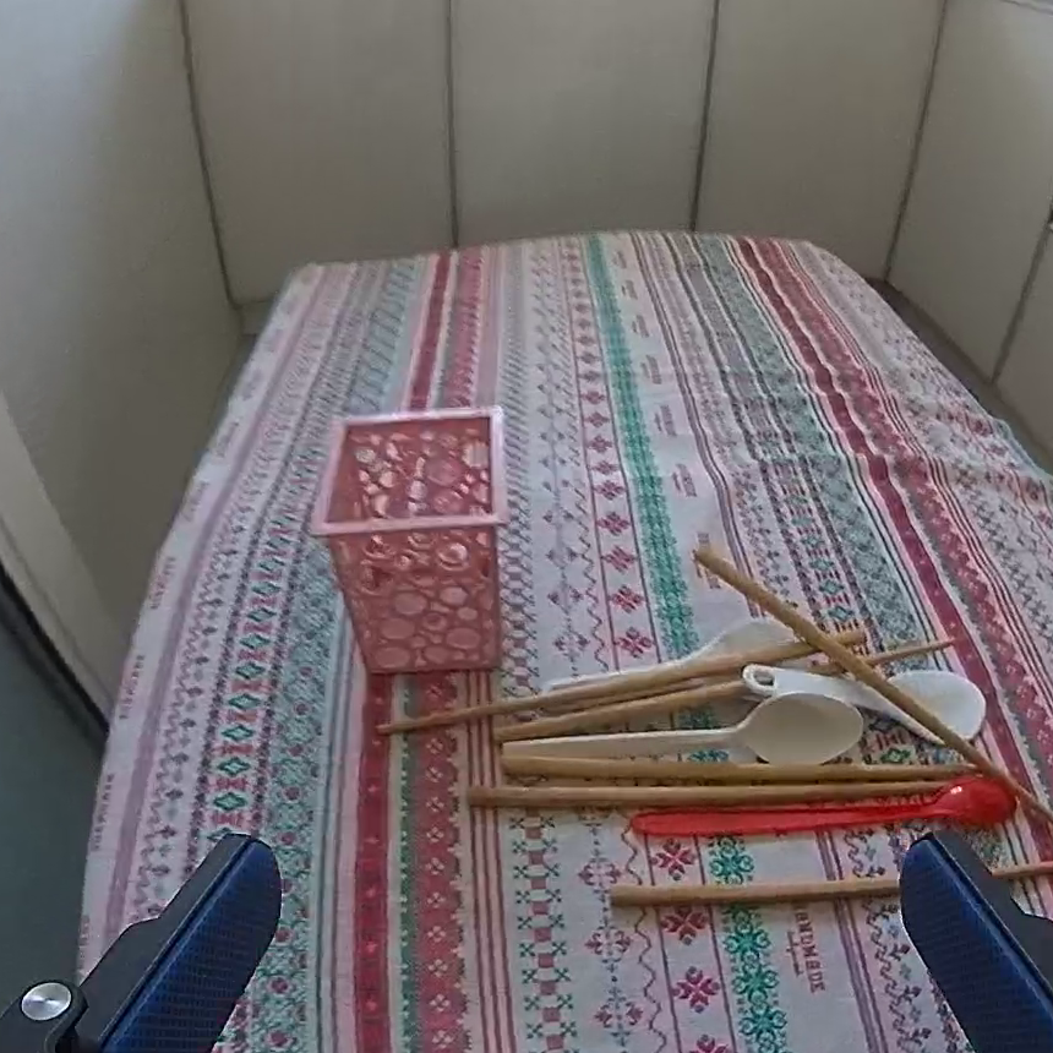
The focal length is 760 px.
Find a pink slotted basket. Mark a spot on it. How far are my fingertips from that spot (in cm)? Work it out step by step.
Where the fingertips would meet: at (592, 819), depth: about 13.1 cm
Pink slotted basket: at (421, 588), depth: about 31.6 cm
Forward = object depth - fingertip depth = 31.6 - 13.1 = 18.5 cm
Right of the fingertips: about -7.3 cm
Down from the fingertips: about -5.0 cm
Total distance = sqrt(forward^2 + right^2 + down^2) = sqrt(18.5^2 + (-7.3)^2 + (-5.0)^2) = 20.5 cm
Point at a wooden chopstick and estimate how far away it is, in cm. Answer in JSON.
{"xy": [721, 566], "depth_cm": 37.2}
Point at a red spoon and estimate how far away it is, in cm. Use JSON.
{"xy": [980, 803], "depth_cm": 32.2}
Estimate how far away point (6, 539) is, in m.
0.345
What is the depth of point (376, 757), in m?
0.330
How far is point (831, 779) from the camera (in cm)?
33.5
